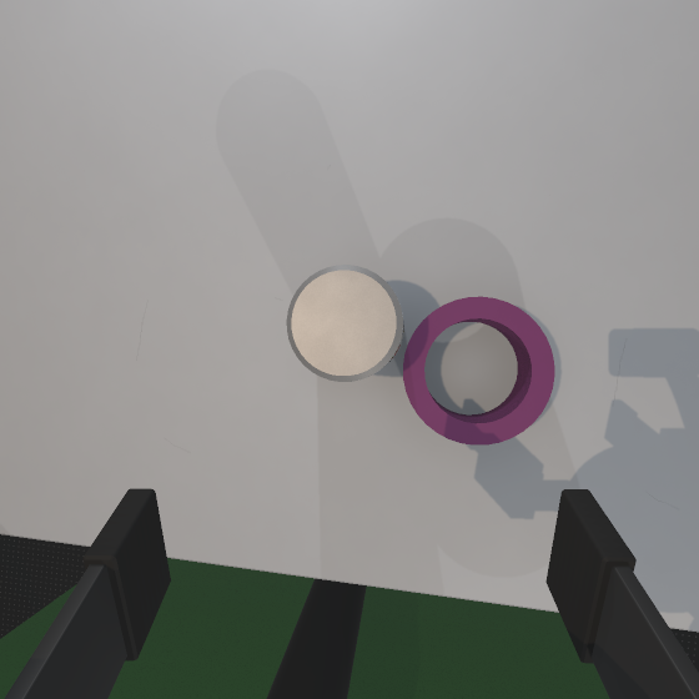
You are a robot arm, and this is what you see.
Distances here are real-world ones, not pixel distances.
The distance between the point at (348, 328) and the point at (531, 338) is 13.9cm.
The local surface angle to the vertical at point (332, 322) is 90°.
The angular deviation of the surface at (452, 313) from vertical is 90°.
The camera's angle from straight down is 6°.
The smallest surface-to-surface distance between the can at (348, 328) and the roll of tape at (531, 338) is 0.5cm.
